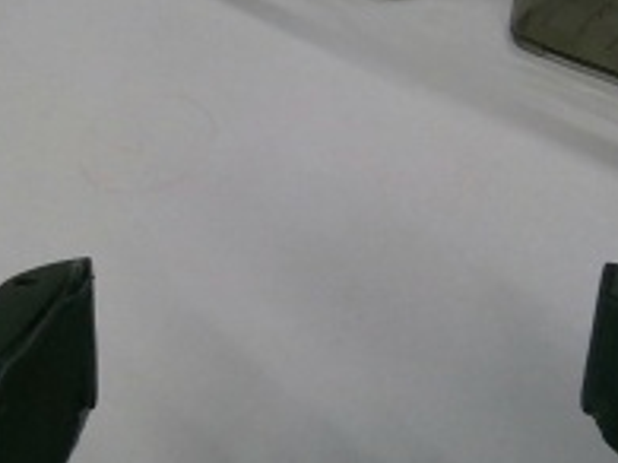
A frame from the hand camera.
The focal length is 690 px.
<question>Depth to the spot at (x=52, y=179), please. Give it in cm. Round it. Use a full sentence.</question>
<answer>The estimated depth of the spot at (x=52, y=179) from the camera is 18 cm.</answer>
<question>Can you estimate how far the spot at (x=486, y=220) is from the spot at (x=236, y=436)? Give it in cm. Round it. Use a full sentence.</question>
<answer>The spot at (x=486, y=220) lies at a distance from the spot at (x=236, y=436) of about 7 cm.</answer>
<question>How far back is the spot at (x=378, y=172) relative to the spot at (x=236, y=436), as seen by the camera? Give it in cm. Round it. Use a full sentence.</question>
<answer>The camera's distance to the spot at (x=378, y=172) is greater than its distance to the spot at (x=236, y=436) by 4 cm.</answer>
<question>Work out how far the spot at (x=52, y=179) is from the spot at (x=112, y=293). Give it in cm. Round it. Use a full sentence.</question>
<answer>The Euclidean distance from the spot at (x=52, y=179) to the spot at (x=112, y=293) measures 5 cm.</answer>
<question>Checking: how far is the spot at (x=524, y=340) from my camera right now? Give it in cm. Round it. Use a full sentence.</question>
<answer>Measured from the camera, the spot at (x=524, y=340) is 14 cm away.</answer>
